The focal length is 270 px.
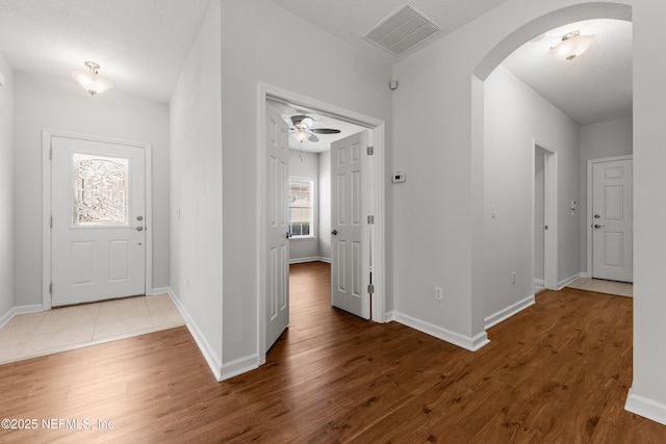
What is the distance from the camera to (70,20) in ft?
7.86

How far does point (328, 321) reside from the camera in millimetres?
3018

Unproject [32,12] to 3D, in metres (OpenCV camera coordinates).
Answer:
(-2.53, -1.76, 2.30)

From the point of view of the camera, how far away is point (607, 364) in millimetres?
2135

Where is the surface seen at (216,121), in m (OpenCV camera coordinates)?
(-0.86, -0.75, 2.03)

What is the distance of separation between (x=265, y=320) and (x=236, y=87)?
71.1 inches

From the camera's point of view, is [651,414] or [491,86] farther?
[491,86]

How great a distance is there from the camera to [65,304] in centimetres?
353

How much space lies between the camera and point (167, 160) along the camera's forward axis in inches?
166

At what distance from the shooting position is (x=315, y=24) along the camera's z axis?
8.02ft

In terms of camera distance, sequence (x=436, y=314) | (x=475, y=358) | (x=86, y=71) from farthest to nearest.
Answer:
(x=86, y=71)
(x=436, y=314)
(x=475, y=358)

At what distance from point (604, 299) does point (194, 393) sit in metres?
5.06

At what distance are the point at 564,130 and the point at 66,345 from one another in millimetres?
7129

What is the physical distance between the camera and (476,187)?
96.6 inches

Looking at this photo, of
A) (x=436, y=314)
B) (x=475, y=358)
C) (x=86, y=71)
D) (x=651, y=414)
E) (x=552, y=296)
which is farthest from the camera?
(x=552, y=296)

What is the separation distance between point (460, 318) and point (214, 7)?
3279 mm

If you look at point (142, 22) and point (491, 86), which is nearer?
point (142, 22)

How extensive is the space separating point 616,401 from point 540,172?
3.70 meters

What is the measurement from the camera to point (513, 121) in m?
3.34

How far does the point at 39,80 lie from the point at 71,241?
2018 millimetres

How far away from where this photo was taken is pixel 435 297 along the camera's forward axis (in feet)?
8.83

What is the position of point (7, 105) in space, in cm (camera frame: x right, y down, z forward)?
(-363, -130, 305)
